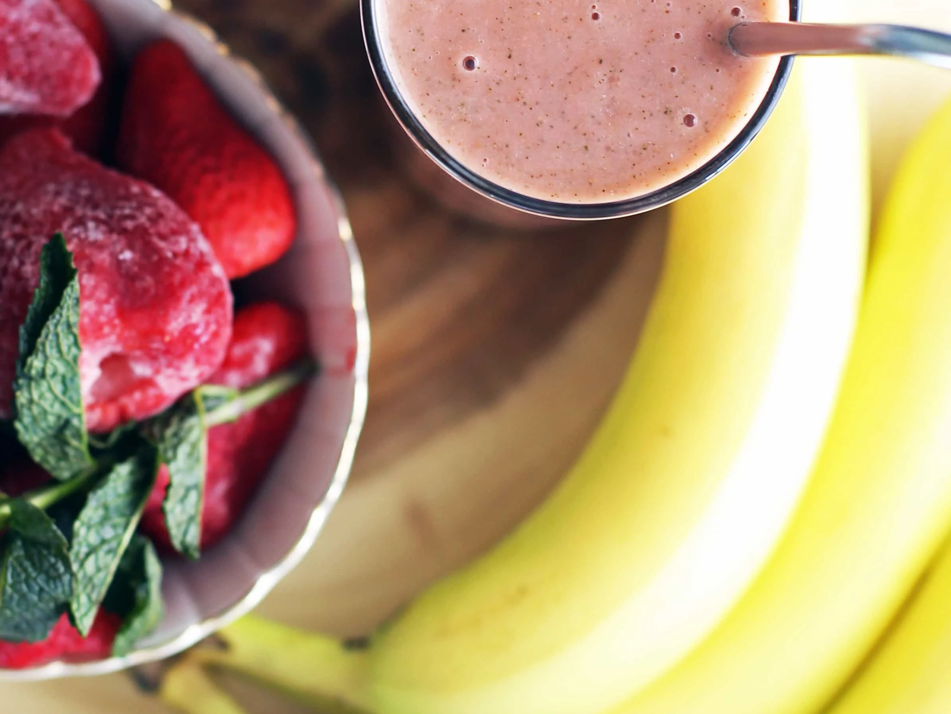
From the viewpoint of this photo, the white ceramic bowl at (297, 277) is 385 mm away.
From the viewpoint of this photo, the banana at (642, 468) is 368 mm away.
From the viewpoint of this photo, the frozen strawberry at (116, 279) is 342 mm away.
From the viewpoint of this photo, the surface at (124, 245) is 345 mm away.
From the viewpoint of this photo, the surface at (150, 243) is 346 mm away.
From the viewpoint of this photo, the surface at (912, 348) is 369 mm away.
